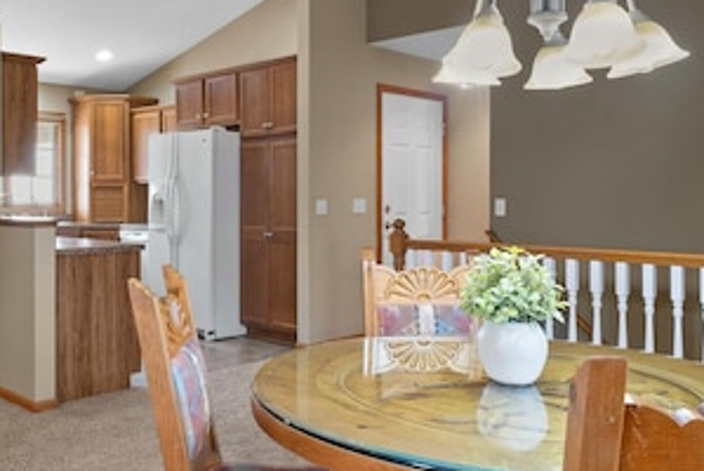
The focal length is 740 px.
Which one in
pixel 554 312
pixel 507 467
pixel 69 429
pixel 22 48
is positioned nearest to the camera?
pixel 507 467

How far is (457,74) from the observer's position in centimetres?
204

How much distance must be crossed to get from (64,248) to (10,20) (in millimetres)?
2461

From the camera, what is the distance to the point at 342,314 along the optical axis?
215 inches

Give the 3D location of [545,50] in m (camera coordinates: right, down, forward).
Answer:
(0.52, -0.52, 2.13)

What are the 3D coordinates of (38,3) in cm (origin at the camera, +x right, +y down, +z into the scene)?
(-235, -174, 525)

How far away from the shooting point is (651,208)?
4846 millimetres

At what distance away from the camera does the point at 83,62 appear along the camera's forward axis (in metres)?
6.62

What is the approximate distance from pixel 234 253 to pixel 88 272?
1971 millimetres

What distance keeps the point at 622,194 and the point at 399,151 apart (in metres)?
1.80

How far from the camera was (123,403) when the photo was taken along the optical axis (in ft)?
13.0

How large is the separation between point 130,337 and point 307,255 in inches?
56.3

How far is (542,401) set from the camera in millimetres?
1708

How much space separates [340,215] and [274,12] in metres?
2.13

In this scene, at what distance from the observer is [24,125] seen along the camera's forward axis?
4.45 m

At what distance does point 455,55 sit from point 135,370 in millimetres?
3112

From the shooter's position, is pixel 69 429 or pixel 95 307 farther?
pixel 95 307

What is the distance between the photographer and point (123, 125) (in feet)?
22.9

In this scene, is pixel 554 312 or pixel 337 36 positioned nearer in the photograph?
pixel 554 312

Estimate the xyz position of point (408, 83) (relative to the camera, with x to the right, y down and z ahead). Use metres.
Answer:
(0.43, -1.24, 6.08)

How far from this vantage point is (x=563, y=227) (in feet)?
16.8

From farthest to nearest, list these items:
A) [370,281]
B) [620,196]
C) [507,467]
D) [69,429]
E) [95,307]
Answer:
[620,196]
[95,307]
[69,429]
[370,281]
[507,467]

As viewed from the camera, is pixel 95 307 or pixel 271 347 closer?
pixel 95 307
